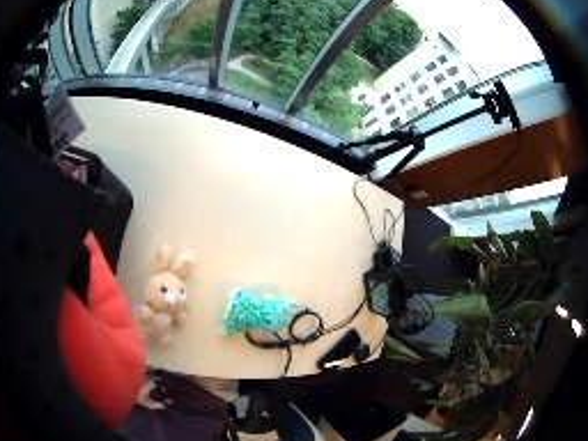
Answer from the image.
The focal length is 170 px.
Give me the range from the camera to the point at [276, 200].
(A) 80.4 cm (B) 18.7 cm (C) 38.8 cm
(C) 38.8 cm
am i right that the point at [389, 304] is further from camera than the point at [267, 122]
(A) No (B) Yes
(A) No
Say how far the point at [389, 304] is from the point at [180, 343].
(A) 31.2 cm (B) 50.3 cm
(B) 50.3 cm
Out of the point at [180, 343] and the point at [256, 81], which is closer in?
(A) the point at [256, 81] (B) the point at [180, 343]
(B) the point at [180, 343]
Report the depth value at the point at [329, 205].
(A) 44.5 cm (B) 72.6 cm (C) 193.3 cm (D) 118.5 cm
(A) 44.5 cm
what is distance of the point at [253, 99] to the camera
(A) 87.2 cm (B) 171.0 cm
(A) 87.2 cm
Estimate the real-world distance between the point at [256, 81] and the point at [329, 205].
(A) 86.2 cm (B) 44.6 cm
(A) 86.2 cm
